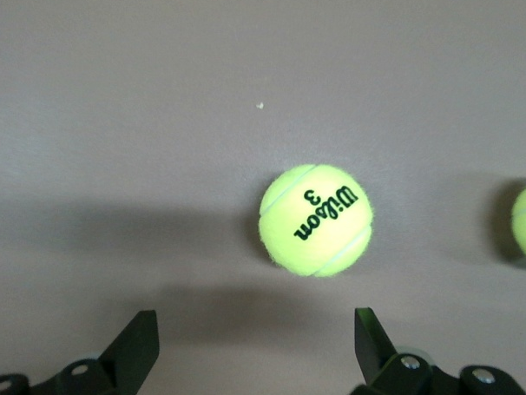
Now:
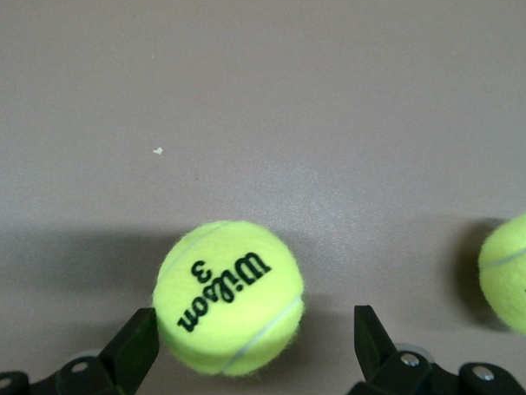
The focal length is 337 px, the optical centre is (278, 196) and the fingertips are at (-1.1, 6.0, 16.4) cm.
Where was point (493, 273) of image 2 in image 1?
out of view
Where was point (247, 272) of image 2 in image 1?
[344, 198]
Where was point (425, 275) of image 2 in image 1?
[466, 219]
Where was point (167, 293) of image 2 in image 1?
[283, 213]
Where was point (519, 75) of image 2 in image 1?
out of view
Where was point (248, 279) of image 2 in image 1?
[346, 204]
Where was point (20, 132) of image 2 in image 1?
[151, 85]
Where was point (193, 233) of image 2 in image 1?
[294, 171]
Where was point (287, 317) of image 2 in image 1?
[362, 238]
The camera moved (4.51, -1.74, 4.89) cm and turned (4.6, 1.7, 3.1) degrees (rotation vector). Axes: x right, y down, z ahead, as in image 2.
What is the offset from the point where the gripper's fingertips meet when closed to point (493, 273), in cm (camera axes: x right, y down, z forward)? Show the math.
Match in image 1: out of view, so can't triangulate
Depth ≈ 16.9 cm
Right of the camera = (x − centre x) × depth / focal length = (493 − 278) × 16.9 / 337 = 10.8 cm
Down from the camera = (y − centre y) × depth / focal length = (273 − 196) × 16.9 / 337 = 3.9 cm
Offset = (right, down, depth) − fingertips = (10.8, 3.9, 16.9) − (-1.1, 6.0, 16.4) = (11.9, -2.1, 0.5) cm
Between the fingers? no
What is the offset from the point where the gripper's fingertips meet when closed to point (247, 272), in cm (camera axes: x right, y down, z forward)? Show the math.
Match in image 1: (344, 198)
Lens distortion: small
Corrected for the turn = (344, 198) rotated by (-4.6, -1.7, -3.1) degrees = (335, 222)
Parallax in x = 335 − 247 = 88 px
Pixels from centre = 335 − 278 = 57 px
Depth = (focal length × move right − pixels from centre × move ahead) / parallax = (337 × 4.51 − 57 × 4.89) / 88 = (1519.87 − 278.73) / 88 = 1241.14 / 88 = 14.1 cm
Right of the camera = (x − centre x) × depth / focal length = (247 − 278) × 14.1 / 337 = -1.3 cm
Down from the camera = (y − centre y) × depth / focal length = (272 − 196) × 14.1 / 337 = 3.2 cm
Offset = (right, down, depth) − fingertips = (-1.3, 3.2, 14.1) − (-1.1, 6.0, 16.4) = (-0.2, -2.8, -2.3) cm
Between the fingers? no
